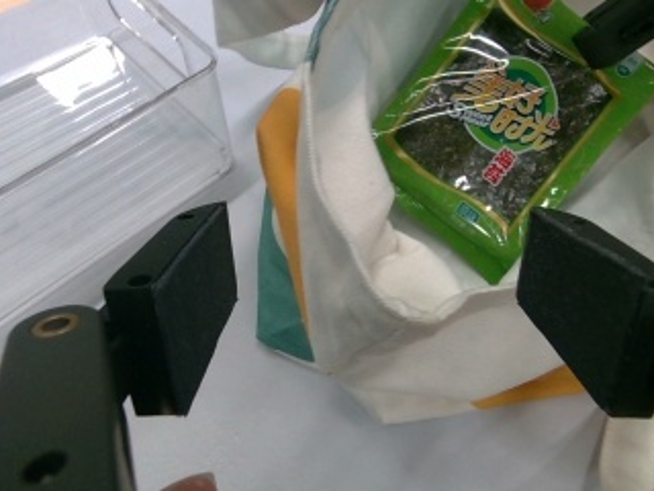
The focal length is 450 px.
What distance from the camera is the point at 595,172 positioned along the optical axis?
28.1 centimetres

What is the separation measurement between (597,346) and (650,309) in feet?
0.04

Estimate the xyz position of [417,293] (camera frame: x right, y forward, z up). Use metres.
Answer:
(0.039, 0.189, -0.021)

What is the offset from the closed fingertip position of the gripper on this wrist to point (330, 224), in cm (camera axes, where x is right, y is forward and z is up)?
(-0.9, 0.2, 0.1)

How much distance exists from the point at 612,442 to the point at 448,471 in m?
0.08

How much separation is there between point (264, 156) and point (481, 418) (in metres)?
0.16

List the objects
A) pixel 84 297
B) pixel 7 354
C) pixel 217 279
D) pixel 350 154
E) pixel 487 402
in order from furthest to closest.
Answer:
pixel 84 297
pixel 487 402
pixel 350 154
pixel 217 279
pixel 7 354

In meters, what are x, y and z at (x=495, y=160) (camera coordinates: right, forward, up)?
(0.090, 0.232, 0.045)

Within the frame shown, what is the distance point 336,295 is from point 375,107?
0.15 m

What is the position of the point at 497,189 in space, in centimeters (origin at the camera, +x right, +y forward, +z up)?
(9.1, 23.3, 3.0)

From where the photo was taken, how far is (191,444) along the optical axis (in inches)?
8.07

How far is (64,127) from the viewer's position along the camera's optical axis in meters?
0.28

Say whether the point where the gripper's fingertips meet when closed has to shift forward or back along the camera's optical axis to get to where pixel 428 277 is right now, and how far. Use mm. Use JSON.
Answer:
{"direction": "forward", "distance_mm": 85}

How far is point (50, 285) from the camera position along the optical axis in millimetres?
237

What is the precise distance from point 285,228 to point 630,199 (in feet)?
0.65

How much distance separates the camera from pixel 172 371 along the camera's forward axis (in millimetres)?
78

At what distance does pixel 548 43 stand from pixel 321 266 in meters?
0.19

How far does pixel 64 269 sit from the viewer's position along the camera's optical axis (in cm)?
24.1

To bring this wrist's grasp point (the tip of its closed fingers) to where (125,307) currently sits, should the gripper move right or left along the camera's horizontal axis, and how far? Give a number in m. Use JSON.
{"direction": "left", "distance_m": 0.043}

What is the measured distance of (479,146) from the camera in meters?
0.23

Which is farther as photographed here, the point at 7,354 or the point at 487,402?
the point at 487,402

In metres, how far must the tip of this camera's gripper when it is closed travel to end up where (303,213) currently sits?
0.02

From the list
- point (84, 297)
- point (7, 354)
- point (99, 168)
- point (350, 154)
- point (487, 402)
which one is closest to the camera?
point (7, 354)

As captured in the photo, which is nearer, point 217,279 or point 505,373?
point 217,279

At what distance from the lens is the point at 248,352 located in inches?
8.90

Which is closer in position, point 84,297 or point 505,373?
point 505,373

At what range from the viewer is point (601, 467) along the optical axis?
194 mm
